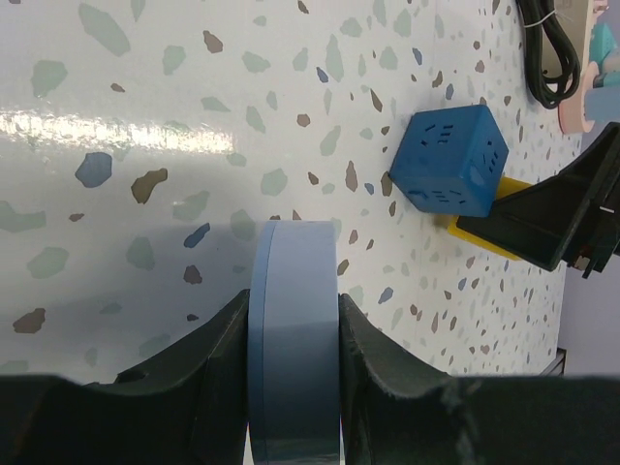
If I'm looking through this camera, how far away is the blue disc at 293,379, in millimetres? 107 mm.
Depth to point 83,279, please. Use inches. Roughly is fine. 6 in.
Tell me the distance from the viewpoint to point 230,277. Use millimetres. 202 mm.
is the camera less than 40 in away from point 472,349 Yes.
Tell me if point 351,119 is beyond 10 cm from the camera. Yes.
